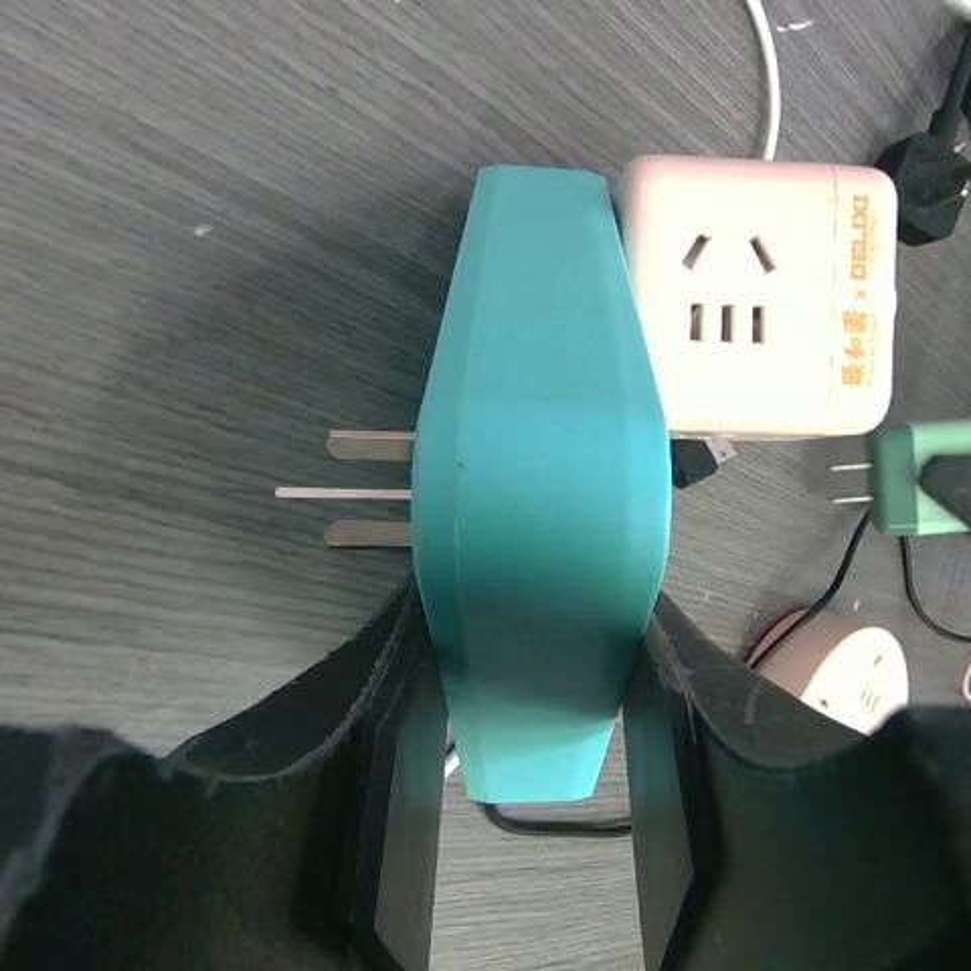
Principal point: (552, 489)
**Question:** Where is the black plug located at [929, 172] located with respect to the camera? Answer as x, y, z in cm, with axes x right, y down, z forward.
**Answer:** (14.5, -12.2, 30.3)

